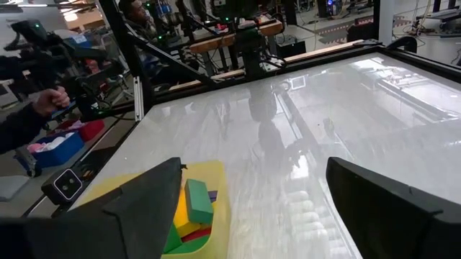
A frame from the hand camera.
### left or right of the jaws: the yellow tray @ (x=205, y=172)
left

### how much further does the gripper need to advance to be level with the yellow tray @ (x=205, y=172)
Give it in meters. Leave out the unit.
0.17

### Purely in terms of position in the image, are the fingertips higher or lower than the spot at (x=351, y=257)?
higher

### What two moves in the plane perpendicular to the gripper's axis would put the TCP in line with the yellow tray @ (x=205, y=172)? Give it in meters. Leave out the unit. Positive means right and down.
-0.04, 0.10

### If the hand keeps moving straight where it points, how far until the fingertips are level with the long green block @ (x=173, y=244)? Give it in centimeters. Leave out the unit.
9

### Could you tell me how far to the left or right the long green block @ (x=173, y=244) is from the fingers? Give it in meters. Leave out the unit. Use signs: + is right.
-0.07

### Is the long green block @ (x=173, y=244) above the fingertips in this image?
no

